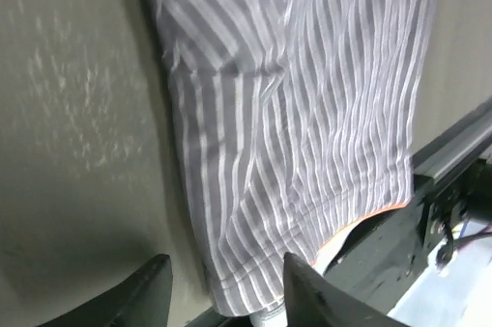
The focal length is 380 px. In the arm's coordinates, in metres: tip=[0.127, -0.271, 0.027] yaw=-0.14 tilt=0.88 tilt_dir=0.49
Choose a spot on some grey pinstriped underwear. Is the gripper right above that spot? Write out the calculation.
Grey pinstriped underwear: at (294, 75)
Going straight down, the gripper lands at: (215, 257)
Error right in the image ≈ 0.046 m
Error up in the image ≈ 0.068 m
Image right, in the arm's axes = (cos(yaw), sin(yaw)) = (cos(-0.14), sin(-0.14)) = (0.990, -0.140)
Image up, in the arm's axes = (-sin(yaw), cos(yaw)) = (0.140, 0.990)
Move = error right × image right + error up × image up = 0.046 × (0.990, -0.140) + 0.068 × (0.140, 0.990) = (0.055, 0.061) m
New position = tip + move = (0.127, -0.271) + (0.055, 0.061) = (0.182, -0.210) m
Length of the move = √(0.055² + 0.061²) = 0.082 m
Lined up (within 0.02 m)? 0.082 ≥ 0.02, so no
